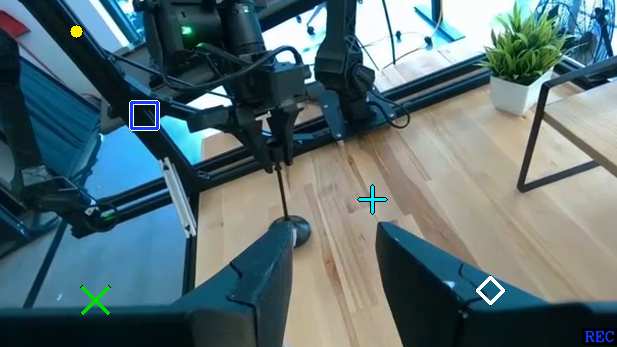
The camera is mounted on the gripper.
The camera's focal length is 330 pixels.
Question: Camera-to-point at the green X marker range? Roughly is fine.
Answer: 1690 mm

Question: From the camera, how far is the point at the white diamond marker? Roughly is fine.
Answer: 62 mm

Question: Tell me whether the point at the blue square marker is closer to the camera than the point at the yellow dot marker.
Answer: no

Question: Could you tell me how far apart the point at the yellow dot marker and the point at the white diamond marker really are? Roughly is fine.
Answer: 568 mm

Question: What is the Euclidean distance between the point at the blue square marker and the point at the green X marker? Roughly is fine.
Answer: 1601 mm

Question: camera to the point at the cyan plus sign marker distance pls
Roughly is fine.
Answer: 544 mm

